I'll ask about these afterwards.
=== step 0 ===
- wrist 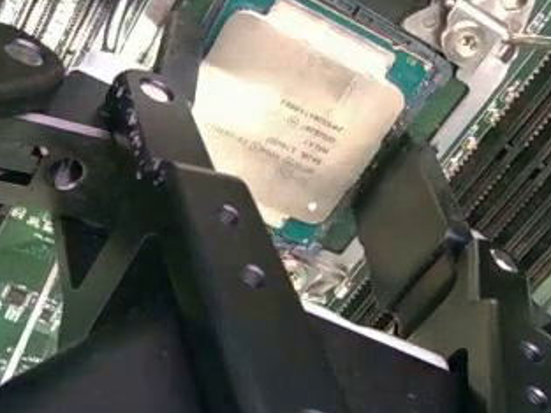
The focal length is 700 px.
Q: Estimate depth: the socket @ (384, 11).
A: 14.6 cm
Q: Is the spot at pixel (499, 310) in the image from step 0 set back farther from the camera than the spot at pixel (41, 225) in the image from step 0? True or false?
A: false
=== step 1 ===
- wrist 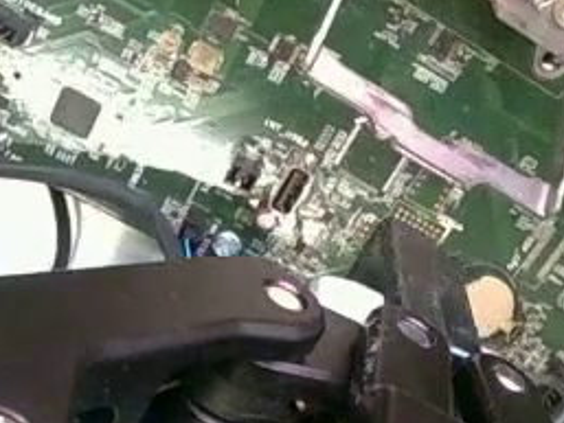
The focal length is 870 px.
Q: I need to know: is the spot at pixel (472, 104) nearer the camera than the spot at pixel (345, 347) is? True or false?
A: false
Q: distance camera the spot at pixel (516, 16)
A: 22.0 cm
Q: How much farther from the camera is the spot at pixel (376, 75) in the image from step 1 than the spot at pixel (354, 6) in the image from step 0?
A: 8.9 cm
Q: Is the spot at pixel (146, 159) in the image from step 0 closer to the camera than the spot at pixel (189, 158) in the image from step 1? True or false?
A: true
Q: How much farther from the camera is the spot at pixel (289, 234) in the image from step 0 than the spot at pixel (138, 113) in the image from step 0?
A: 6.4 cm
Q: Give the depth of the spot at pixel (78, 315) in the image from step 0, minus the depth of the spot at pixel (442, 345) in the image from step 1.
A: -2.4 cm
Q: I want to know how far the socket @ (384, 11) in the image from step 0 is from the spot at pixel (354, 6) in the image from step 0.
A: 0.7 cm
